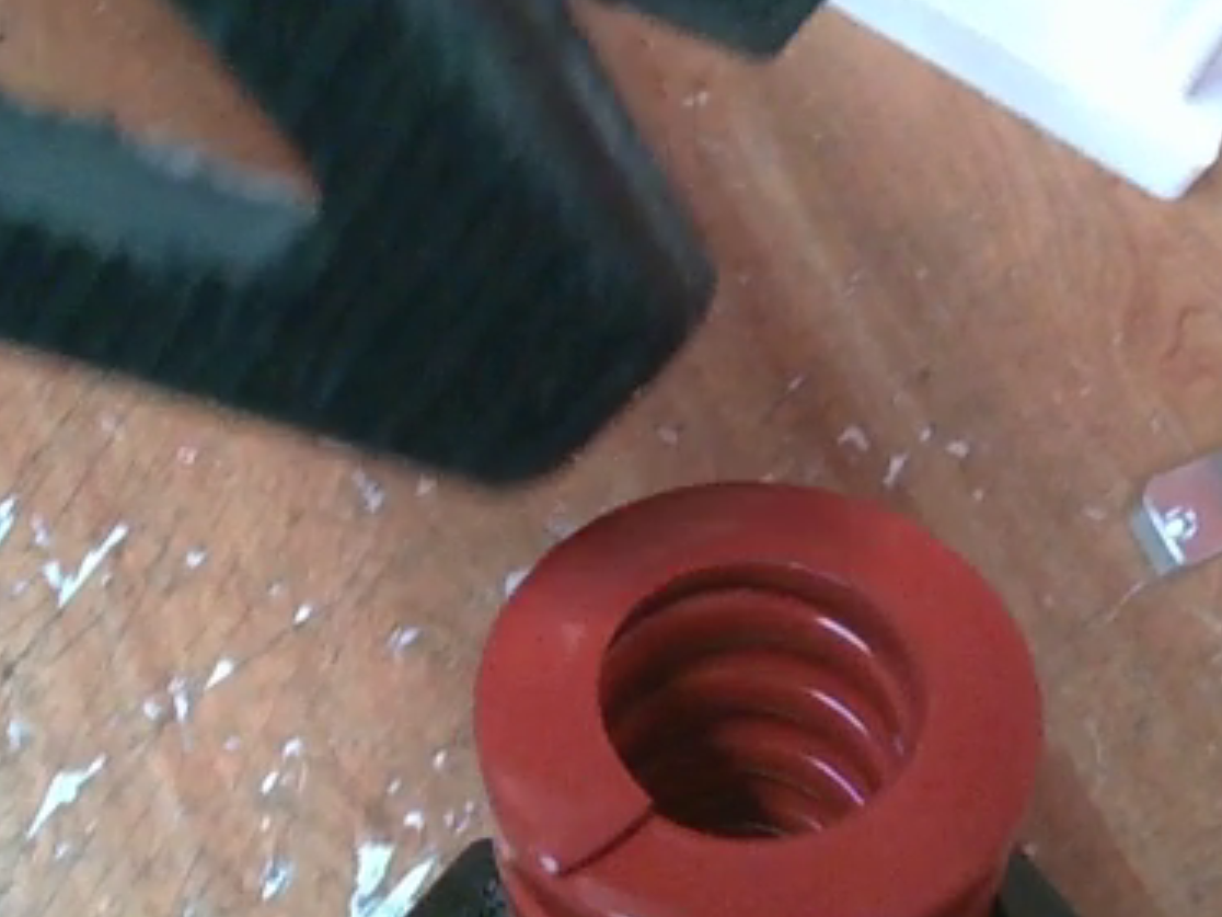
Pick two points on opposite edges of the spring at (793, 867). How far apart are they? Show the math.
Real span ≈ 2.3 cm
Edges: (507, 867), (1000, 867)
Span in the image = 1000 − 507 = 493 px
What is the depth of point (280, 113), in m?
0.049
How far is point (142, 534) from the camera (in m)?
0.219
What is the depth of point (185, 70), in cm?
26.4
